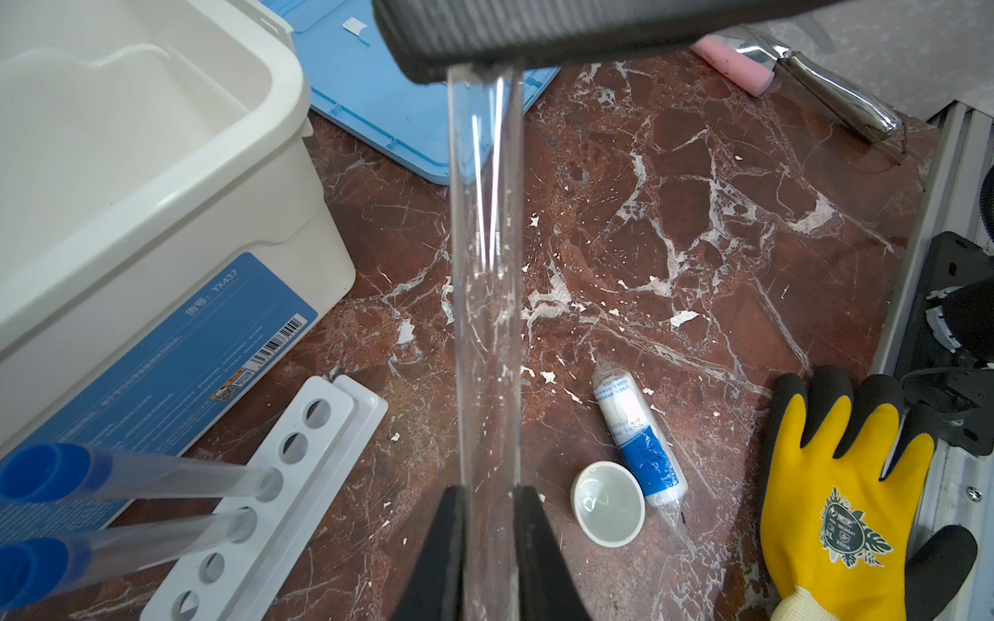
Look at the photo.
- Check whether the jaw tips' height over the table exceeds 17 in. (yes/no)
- no
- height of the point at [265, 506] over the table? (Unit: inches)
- 1.9 in
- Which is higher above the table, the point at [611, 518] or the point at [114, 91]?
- the point at [114, 91]
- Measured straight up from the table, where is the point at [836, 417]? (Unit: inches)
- 1.0 in
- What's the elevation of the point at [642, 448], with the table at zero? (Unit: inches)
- 1.2 in
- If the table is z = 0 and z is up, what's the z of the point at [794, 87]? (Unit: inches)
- 0.0 in
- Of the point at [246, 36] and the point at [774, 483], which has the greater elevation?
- the point at [246, 36]
